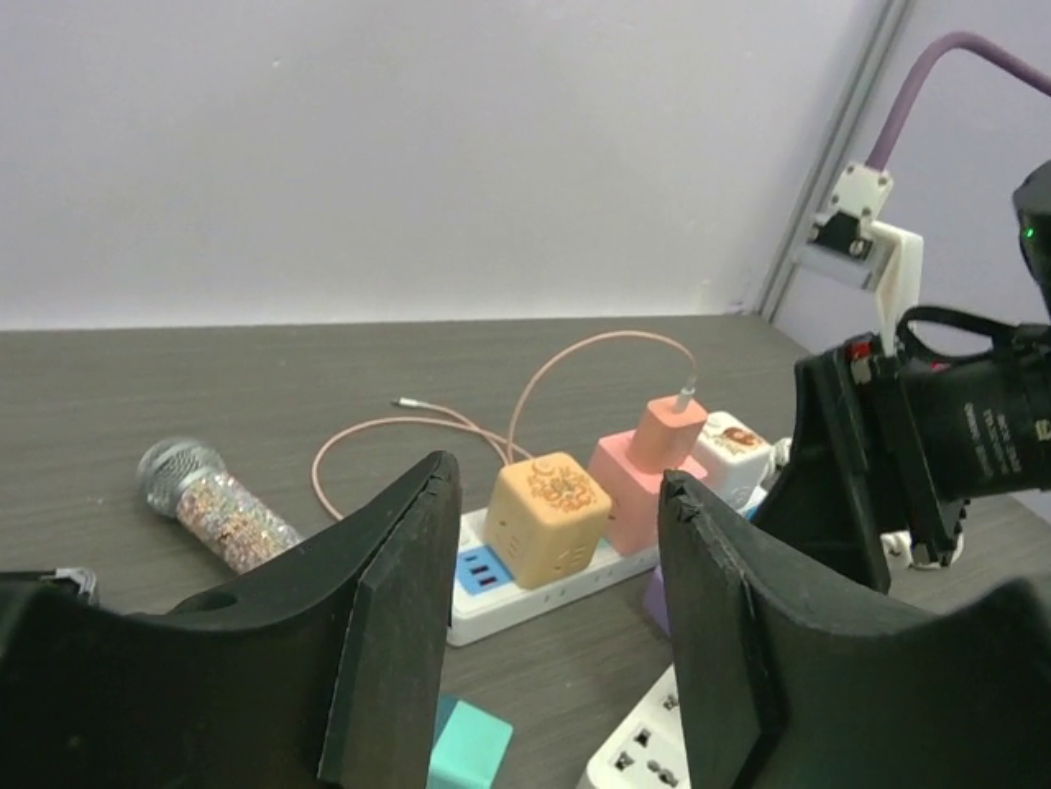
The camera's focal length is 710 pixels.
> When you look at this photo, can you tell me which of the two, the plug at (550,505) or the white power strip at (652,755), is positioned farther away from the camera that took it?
The plug
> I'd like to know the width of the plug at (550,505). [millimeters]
Roughly 76 mm
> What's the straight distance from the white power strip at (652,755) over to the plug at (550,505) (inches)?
Roughly 5.6 in
